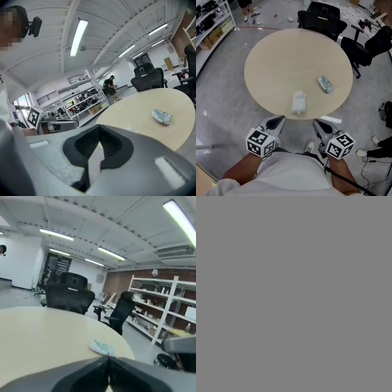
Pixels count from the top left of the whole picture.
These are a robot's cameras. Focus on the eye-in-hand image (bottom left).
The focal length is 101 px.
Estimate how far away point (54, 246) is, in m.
4.55
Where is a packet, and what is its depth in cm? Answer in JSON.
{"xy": [102, 348], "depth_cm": 49.9}
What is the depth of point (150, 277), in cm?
394.5
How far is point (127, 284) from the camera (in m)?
4.68
